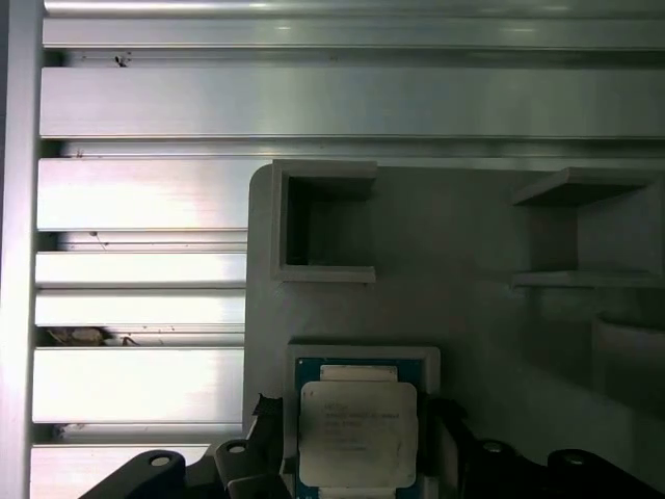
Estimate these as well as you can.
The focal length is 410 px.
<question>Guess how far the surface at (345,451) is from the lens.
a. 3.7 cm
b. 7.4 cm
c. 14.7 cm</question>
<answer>c</answer>
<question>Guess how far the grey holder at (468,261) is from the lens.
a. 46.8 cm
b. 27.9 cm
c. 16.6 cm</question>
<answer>c</answer>
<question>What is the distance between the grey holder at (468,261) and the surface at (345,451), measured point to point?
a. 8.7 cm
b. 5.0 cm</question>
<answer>a</answer>
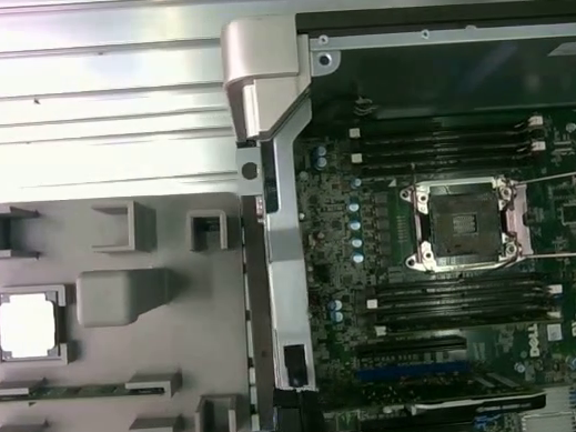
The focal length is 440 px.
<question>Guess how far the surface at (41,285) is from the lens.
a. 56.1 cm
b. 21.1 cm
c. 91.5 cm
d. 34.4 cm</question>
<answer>d</answer>
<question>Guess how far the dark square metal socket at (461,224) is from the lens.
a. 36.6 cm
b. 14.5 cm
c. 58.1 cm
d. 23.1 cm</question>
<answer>a</answer>
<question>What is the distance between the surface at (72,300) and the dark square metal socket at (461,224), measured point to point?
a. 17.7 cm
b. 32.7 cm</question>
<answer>b</answer>
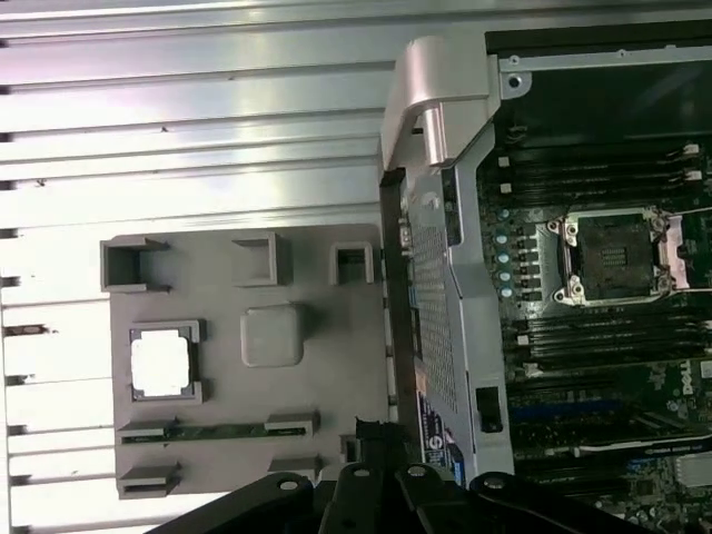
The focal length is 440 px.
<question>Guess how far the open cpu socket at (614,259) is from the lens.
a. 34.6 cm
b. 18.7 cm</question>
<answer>a</answer>
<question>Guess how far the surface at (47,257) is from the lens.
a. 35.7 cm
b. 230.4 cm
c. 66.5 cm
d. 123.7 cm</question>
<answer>a</answer>
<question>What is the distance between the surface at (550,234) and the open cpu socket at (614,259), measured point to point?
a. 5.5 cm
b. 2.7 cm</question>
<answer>a</answer>
